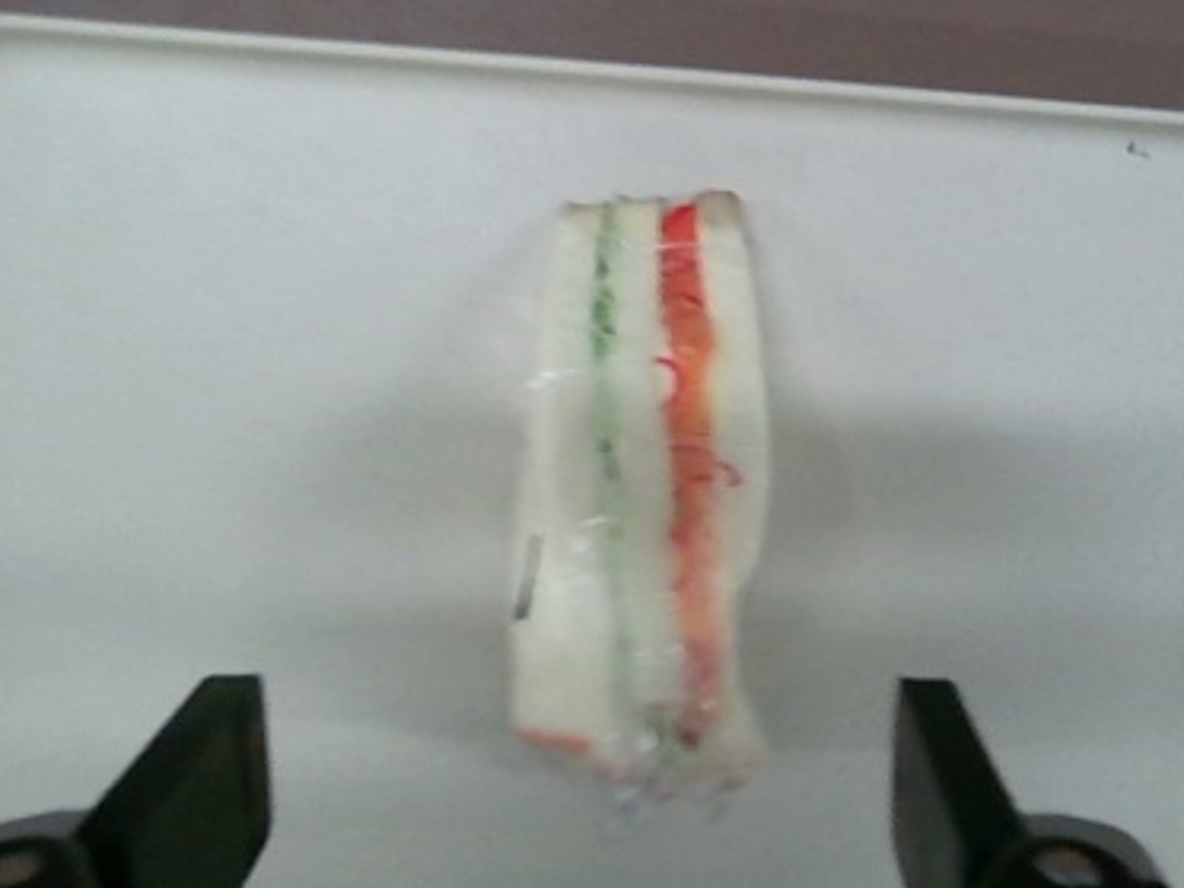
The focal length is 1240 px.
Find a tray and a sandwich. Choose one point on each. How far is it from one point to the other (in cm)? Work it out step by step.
Tray: pixel (135, 361), depth ≈ 31.2 cm
Sandwich: pixel (644, 491), depth ≈ 28.7 cm
Offset across the image ≈ 13.3 cm
Depth offset = 31.2 − 28.7 = 2.5 cm
Straight-line distance = √(offset across the image² + depth offset²) = √(13.3² + 2.5²) = 13.5 cm
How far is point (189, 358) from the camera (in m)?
0.31
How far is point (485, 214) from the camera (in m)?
0.32
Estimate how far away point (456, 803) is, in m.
0.33
